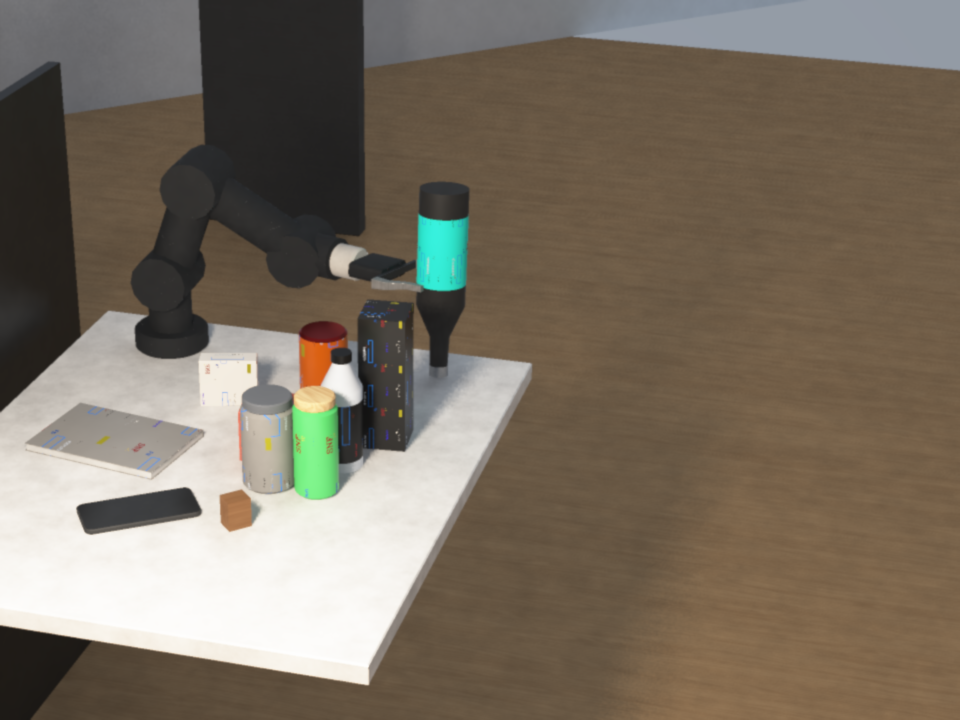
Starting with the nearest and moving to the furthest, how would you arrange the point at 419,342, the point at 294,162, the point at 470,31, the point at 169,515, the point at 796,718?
the point at 169,515 → the point at 796,718 → the point at 419,342 → the point at 294,162 → the point at 470,31

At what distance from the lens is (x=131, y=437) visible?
2866mm

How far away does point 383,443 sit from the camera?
2864mm

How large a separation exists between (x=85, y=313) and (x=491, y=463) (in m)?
1.246

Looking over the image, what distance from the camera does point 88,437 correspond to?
286.4 centimetres

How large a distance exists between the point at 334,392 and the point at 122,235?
106.90 inches

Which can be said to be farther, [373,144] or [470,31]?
[470,31]

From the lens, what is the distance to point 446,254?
297.4 centimetres

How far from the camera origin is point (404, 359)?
2.802 meters

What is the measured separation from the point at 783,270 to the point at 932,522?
1.322 meters

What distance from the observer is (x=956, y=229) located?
547.9 centimetres

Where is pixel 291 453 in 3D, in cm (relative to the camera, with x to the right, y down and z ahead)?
(-26.2, 13.0, 273.4)

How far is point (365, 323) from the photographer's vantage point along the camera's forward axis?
278.7cm

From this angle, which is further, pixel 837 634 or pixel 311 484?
pixel 837 634

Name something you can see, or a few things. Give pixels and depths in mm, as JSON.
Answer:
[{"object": "box", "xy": [226, 377], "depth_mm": 2968}, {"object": "bottle", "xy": [347, 409], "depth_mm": 2762}]

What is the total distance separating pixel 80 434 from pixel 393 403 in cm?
46.2

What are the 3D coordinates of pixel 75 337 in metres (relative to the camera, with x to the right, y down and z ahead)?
(-0.683, -0.038, 3.329)

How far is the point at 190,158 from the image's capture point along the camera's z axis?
3.019m
